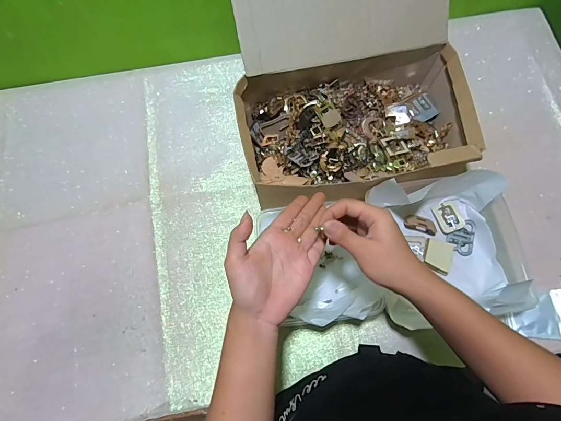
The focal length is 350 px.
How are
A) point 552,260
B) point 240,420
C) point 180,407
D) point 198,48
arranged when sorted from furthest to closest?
point 198,48 > point 552,260 > point 180,407 > point 240,420

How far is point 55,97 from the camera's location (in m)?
0.662

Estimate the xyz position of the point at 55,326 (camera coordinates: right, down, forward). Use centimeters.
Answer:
(-33.8, 17.4, 52.5)

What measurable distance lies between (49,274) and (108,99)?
1.081 feet

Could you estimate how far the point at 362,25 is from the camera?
0.535 meters

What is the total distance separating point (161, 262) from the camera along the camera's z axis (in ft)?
1.816

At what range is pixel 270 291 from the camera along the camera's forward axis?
0.340 meters

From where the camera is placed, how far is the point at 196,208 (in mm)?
580

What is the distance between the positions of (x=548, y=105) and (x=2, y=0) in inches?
35.18

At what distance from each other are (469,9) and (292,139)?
43.8 cm

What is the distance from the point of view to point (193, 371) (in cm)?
50.0

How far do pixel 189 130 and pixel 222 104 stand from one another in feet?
0.253

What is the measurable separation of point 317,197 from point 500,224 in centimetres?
34.1

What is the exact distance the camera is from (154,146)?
2.042 ft

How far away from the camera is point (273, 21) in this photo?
52.0 cm

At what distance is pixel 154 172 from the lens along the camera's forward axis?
0.605 metres

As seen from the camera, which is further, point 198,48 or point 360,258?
point 198,48

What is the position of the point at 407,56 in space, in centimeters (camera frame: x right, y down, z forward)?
(20.4, -24.8, 56.2)

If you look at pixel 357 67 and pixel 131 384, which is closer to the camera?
pixel 131 384

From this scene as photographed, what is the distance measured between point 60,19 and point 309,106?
42.5 centimetres

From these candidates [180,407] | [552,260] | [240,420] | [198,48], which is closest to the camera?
[240,420]

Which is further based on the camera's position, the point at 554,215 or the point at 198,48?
the point at 198,48

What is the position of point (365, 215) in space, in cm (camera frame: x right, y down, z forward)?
(8.5, 0.5, 34.7)
